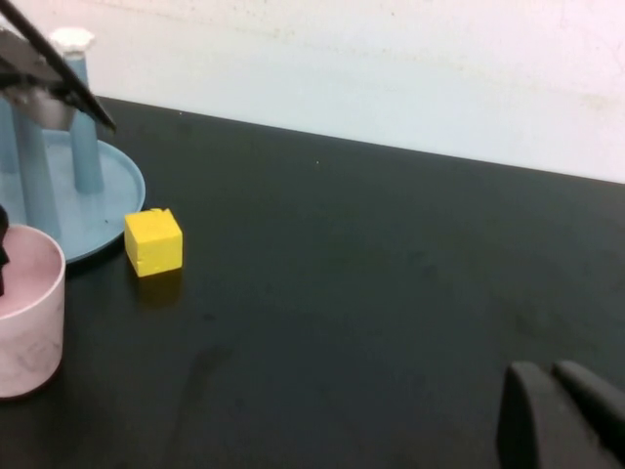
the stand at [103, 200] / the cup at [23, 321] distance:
15 cm
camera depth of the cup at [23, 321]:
24 cm
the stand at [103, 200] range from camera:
38 cm
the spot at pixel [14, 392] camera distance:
27 cm
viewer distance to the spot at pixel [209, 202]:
40 cm
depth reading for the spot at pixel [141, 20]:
45 cm
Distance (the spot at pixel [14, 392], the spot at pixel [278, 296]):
14 cm
